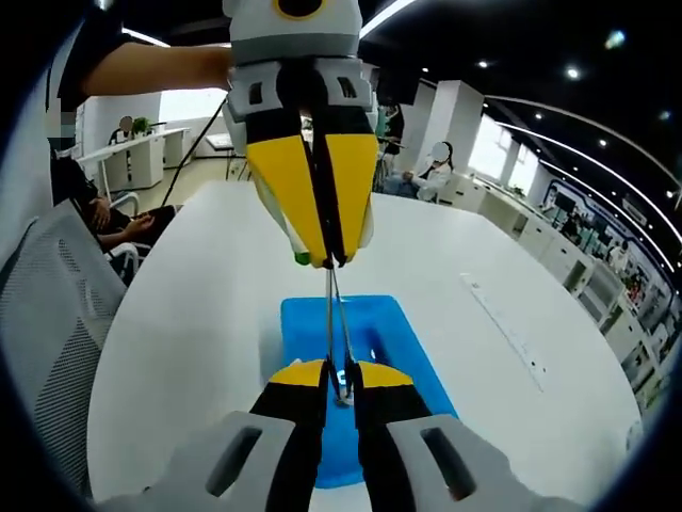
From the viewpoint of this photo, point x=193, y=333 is 20 cm away.
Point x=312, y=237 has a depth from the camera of 7 cm.
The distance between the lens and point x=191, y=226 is 36 cm.
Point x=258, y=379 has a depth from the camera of 18 cm.
